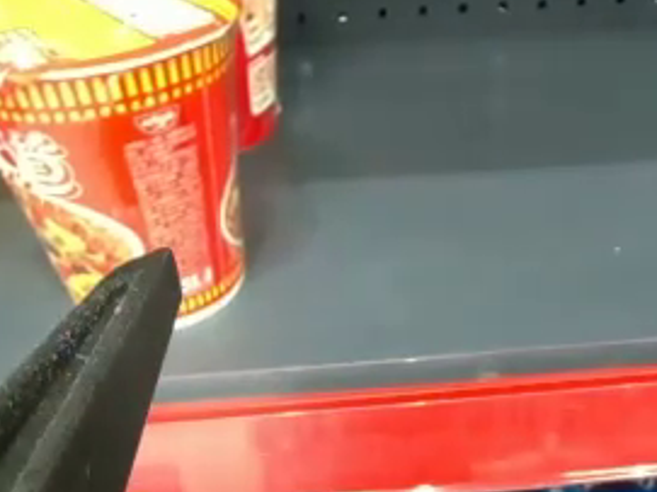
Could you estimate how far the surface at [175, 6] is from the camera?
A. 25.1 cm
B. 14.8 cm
A
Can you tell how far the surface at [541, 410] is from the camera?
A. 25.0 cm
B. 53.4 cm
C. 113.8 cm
A
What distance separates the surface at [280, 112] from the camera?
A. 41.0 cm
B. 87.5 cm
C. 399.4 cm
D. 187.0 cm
A
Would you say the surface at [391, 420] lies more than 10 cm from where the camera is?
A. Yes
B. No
A
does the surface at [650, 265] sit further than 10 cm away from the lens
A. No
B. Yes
B
